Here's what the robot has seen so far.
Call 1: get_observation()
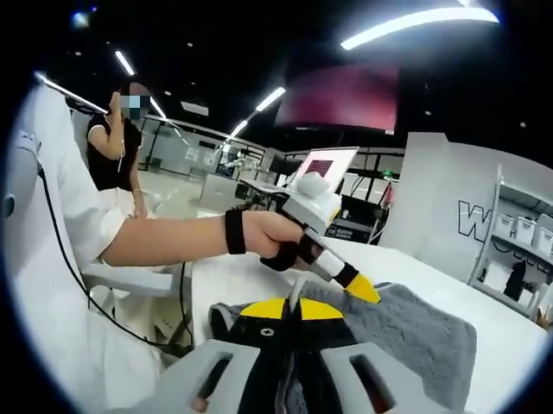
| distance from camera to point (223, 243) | 0.22 m |
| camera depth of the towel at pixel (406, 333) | 0.16 m |
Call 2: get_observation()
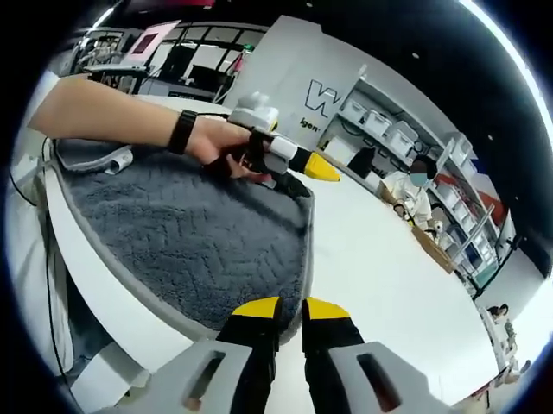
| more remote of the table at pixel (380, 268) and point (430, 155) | point (430, 155) |
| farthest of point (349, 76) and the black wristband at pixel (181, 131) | point (349, 76) |
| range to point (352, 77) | 2.11 m |
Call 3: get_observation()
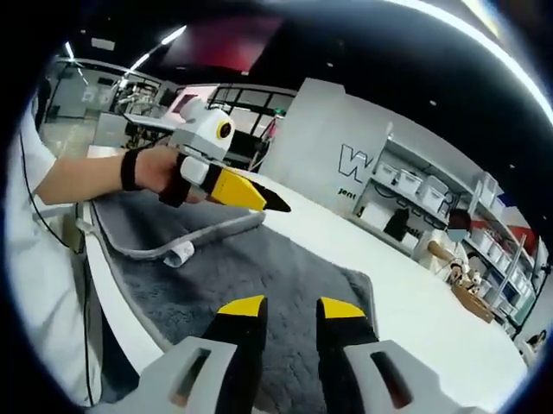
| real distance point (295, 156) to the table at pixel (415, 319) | 2.91 m |
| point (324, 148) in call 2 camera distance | 2.38 m |
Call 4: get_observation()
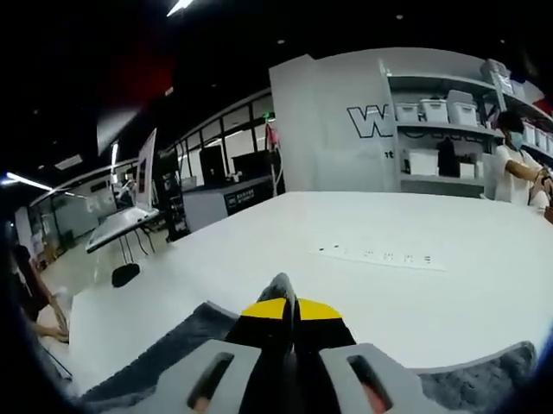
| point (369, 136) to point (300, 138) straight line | 1.00 m |
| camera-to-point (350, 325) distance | 0.18 m |
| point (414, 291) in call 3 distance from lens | 0.43 m |
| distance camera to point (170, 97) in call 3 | 2.07 m |
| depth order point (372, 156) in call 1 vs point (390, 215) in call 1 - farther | point (372, 156) in call 1 |
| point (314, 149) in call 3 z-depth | 2.84 m |
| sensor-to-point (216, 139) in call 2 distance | 0.20 m |
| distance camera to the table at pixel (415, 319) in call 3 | 0.27 m |
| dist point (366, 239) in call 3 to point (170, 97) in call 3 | 3.32 m |
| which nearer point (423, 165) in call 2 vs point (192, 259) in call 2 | point (192, 259) in call 2 |
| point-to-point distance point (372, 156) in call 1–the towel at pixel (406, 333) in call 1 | 4.35 m |
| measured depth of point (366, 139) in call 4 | 2.22 m |
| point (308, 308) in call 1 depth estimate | 0.09 m |
